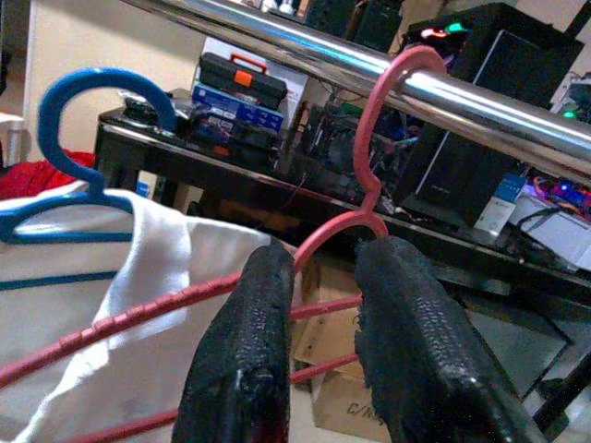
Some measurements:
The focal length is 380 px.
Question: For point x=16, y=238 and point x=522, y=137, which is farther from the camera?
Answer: point x=16, y=238

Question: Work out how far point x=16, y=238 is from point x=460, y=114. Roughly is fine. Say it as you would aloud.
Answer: nine inches

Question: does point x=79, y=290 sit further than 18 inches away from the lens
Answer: no

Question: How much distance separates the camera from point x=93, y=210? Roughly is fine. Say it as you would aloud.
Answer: nine inches

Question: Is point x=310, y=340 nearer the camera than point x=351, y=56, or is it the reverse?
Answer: point x=351, y=56

